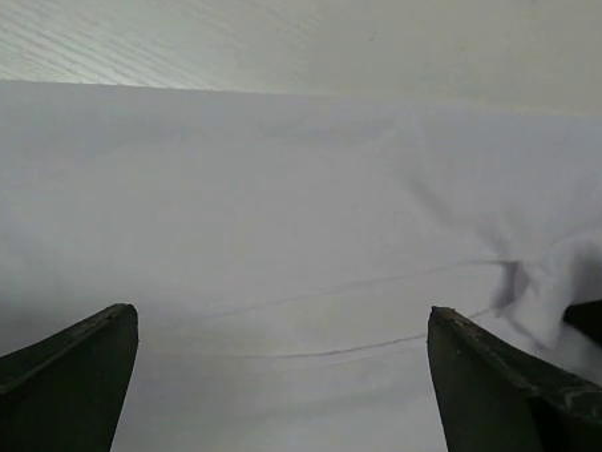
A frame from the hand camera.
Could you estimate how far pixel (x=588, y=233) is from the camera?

~0.409 m.

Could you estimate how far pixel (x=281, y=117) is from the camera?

~0.286 m.

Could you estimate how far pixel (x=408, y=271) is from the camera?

~0.330 m.

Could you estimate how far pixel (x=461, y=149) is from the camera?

~0.345 m.

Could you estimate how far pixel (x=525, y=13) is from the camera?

~0.366 m.

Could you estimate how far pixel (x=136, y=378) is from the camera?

~0.255 m.

